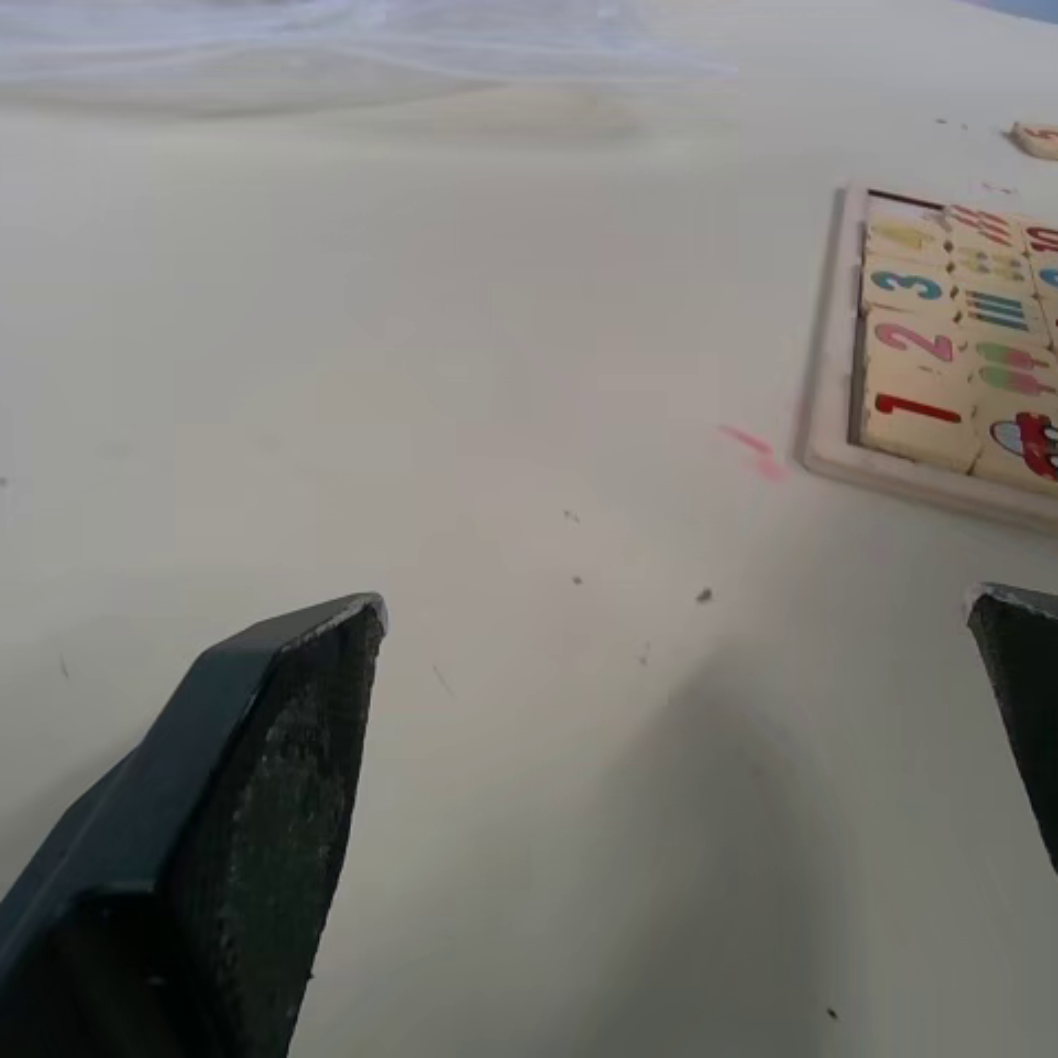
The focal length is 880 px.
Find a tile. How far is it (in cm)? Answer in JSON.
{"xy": [893, 285], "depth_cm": 26.8}
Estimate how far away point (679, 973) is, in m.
0.109
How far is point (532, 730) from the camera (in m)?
0.133
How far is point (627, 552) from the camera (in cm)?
16.6
